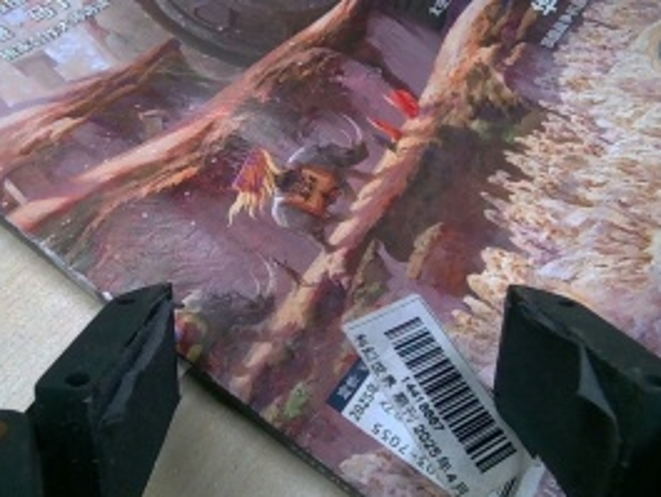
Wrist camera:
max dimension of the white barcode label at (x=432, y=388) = 4.1cm.
